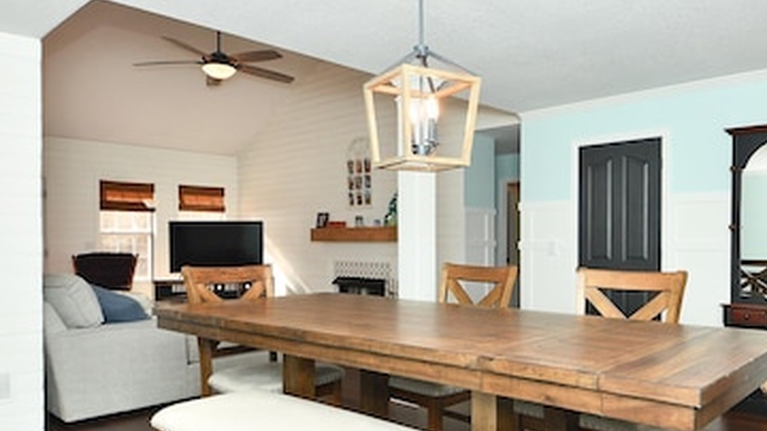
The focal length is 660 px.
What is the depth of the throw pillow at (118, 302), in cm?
438.9
